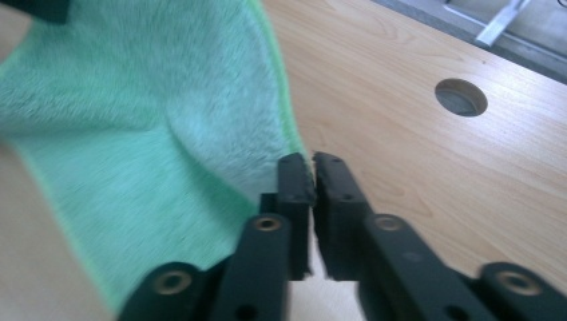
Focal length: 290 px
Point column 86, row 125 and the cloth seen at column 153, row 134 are 0.05 m apart.
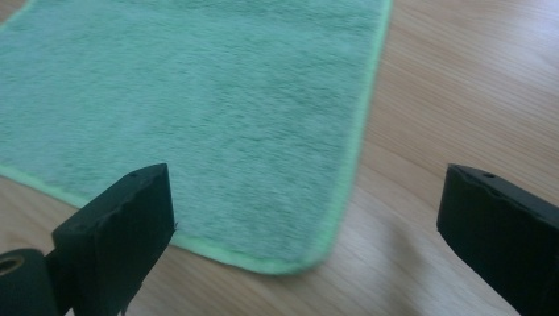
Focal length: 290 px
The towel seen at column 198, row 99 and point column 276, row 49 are 0.06 m apart.
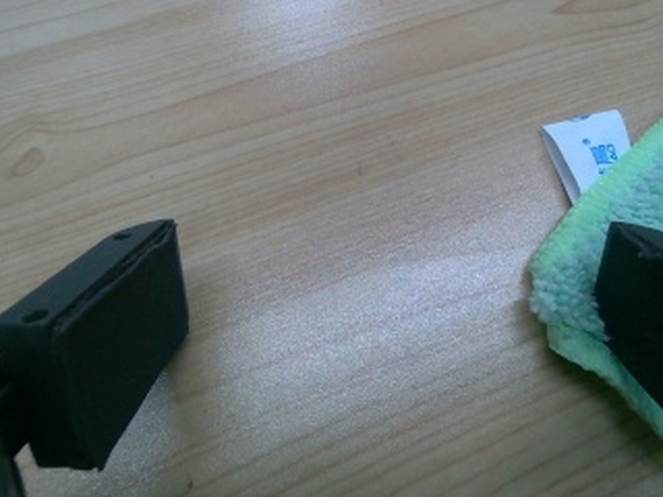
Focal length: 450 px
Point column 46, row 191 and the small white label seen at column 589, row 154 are 0.14 m apart.
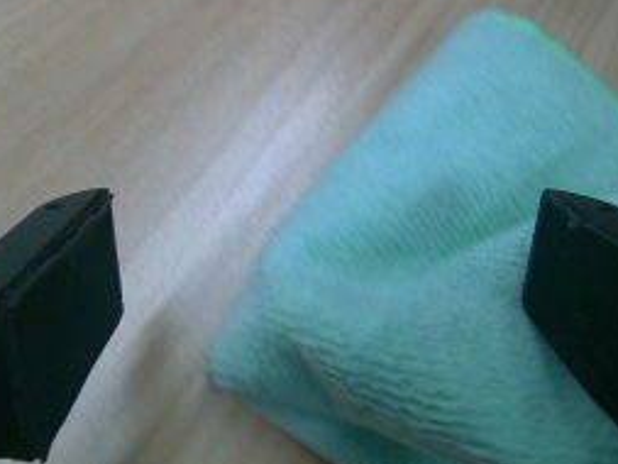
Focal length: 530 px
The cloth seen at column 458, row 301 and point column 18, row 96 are 0.13 m apart.
